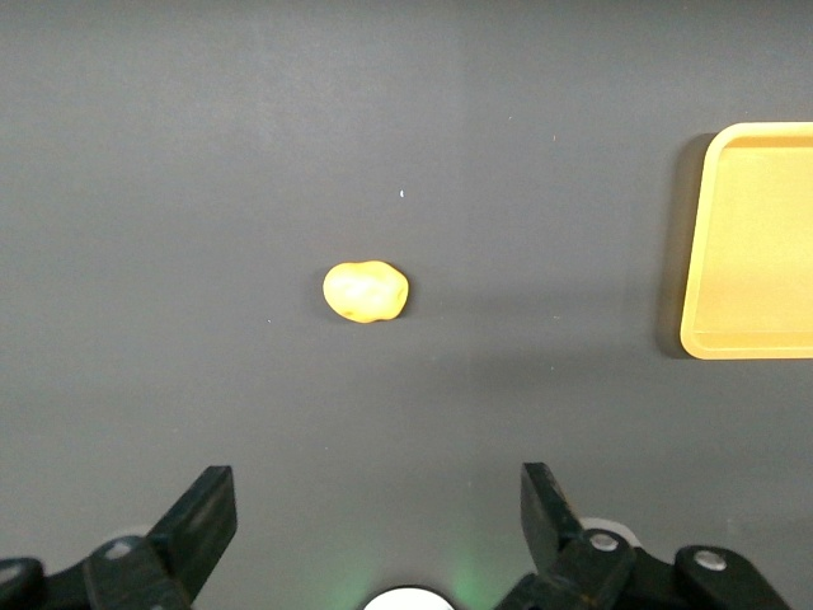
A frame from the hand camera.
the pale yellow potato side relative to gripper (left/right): left
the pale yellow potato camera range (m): 0.527
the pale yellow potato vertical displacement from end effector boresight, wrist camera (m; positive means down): -0.050
